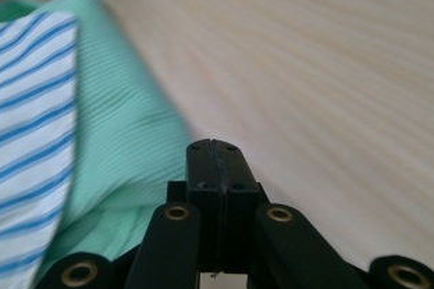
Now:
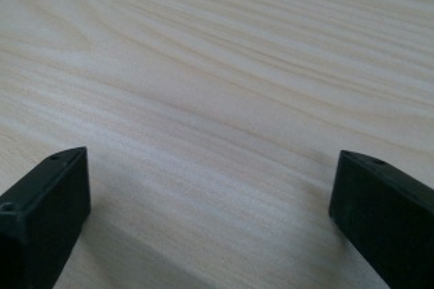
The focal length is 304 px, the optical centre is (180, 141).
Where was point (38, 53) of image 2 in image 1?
[207, 128]
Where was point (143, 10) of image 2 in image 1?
[305, 104]
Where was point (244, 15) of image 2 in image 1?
[405, 134]
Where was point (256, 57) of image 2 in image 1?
[410, 186]
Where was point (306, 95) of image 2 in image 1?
out of view
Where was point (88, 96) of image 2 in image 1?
hidden
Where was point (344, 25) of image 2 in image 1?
out of view
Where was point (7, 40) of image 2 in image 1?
[182, 108]
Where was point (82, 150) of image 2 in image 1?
on the gripper
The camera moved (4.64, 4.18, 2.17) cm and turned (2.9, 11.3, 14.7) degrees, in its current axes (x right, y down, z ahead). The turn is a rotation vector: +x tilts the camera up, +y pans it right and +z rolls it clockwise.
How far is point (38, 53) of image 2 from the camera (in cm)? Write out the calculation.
Match in image 1: (207, 128)
Lens distortion: small
Without the rotation = (207, 128) rotated by (-2.9, -11.3, -14.7) degrees = (145, 145)
Shift in x = 145 - 38 = 107 px
Pixels from centre = 145 - 180 = -35 px
Depth = (focal length * move right - pixels from centre * move ahead) / shift = (304 * 4.64 - (-35) * 2.17) / 107 = (1410.56 - (-75.95)) / 107 = 1486.51 / 107 = 13.9 cm
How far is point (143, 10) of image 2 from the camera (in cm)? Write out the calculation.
Match in image 1: (305, 104)
Lens distortion: small
Without the rotation = (305, 104) rotated by (-2.9, -11.3, -14.7) degrees = (229, 100)
Shift in y = 100 - 10 = 90 px
Pixels from centre = 100 - 141 = -41 px
Depth = (focal length * move down - pixels from centre * move ahead) / shift = (304 * 4.18 - (-41) * 2.17) / 90 = (1270.72 - (-88.97)) / 90 = 1359.69 / 90 = 15.1 cm
